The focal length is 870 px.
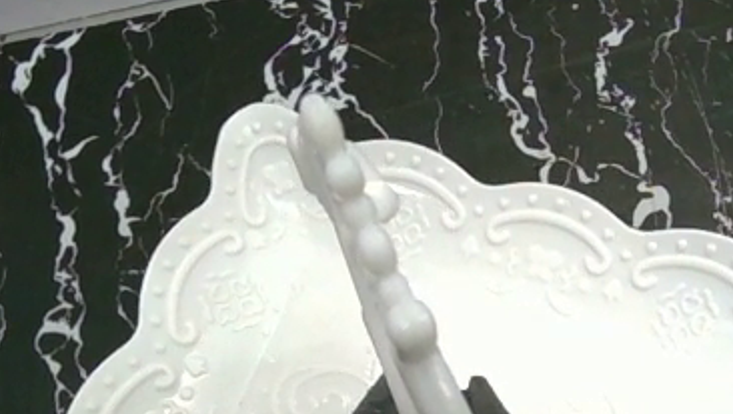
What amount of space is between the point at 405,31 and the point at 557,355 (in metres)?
0.371

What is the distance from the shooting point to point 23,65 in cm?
55.1

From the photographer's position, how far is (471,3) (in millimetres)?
507

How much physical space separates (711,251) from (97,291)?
1.267 ft

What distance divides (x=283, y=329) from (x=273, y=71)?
1.192 ft

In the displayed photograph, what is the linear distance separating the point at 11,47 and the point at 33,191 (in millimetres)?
101

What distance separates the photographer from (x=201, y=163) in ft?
1.641

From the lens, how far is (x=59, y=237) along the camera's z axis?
1.641 ft

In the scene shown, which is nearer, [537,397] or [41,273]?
[537,397]

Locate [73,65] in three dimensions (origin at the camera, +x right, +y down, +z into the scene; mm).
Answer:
(-173, -83, 543)

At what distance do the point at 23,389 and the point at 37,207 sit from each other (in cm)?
10.4

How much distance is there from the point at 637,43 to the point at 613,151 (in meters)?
0.067

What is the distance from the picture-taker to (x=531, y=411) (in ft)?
0.512

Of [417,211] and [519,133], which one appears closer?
[417,211]

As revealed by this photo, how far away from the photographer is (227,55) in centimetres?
52.5

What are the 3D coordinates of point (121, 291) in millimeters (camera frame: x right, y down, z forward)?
(-131, 46, 480)

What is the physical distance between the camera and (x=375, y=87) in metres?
0.498

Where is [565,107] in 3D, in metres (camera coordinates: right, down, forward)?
(0.110, -0.054, 0.471)

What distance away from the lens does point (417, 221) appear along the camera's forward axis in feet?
0.567

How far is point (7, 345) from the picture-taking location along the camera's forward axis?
1.577 ft
